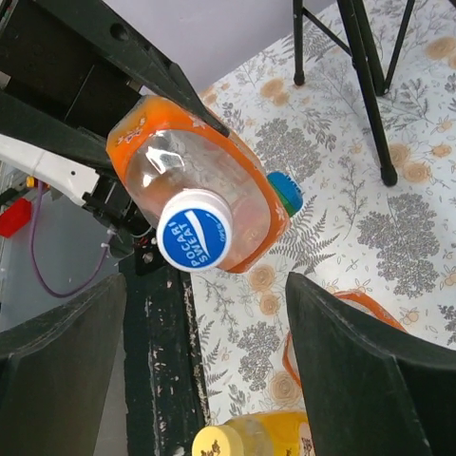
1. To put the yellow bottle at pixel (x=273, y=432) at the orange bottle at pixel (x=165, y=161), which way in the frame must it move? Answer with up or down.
up
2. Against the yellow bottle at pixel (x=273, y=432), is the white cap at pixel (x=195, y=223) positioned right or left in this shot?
left
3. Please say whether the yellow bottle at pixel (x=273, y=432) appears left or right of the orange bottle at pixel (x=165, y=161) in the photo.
right
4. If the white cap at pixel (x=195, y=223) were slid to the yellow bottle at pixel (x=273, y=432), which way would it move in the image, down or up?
down
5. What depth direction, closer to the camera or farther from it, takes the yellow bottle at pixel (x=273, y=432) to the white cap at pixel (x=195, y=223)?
closer
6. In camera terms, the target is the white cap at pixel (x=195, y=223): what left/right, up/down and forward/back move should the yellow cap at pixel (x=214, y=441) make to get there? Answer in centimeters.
left: 0.8, up: 13.6, back: 9.3
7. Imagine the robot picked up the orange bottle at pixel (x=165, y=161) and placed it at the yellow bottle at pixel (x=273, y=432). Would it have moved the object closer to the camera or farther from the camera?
farther
